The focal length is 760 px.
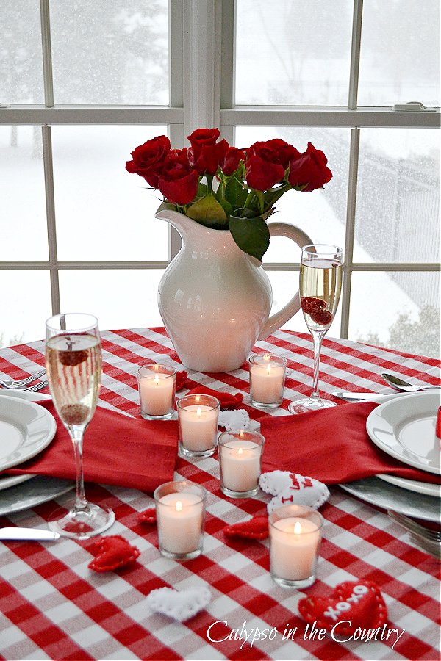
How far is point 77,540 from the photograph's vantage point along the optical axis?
86 centimetres

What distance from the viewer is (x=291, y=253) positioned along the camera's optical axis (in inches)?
95.8

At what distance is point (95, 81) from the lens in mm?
2264

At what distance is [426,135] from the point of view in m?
2.33

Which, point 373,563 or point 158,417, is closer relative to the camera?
point 373,563

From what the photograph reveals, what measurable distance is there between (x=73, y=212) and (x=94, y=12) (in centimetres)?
59

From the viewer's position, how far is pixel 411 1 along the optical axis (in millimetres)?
2229

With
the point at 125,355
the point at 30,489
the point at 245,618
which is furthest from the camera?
the point at 125,355

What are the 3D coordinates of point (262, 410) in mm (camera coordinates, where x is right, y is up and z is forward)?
(66, -128, 1201)

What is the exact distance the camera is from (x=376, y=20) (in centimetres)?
223

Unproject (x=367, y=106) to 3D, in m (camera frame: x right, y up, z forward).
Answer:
(0.45, 0.69, 2.31)

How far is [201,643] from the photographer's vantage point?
70 centimetres

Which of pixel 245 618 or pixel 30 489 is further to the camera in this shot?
pixel 30 489

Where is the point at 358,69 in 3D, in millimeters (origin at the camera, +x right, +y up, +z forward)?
(413, 783, 2264)

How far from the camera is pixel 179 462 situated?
104 cm

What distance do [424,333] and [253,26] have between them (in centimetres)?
113

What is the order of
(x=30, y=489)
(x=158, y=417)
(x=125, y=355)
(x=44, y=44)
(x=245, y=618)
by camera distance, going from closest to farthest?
(x=245, y=618)
(x=30, y=489)
(x=158, y=417)
(x=125, y=355)
(x=44, y=44)

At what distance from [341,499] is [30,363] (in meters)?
0.69

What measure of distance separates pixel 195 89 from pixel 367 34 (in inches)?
21.3

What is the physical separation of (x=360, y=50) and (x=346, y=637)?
1.93 metres

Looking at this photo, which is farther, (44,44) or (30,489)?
(44,44)

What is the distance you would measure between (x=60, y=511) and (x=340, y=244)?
1.71 metres

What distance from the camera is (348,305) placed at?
2471 millimetres
